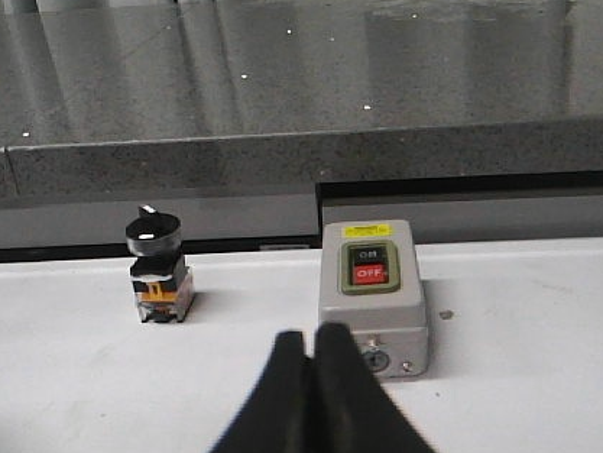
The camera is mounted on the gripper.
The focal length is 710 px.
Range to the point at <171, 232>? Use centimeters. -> Approx. 44.7 centimeters
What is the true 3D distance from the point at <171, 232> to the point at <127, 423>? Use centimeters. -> Approx. 11.7 centimeters
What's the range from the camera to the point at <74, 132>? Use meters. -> Approx. 0.536 meters
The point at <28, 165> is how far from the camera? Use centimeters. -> Approx. 51.8 centimeters
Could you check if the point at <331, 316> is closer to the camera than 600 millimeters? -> Yes
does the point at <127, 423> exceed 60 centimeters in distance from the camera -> No
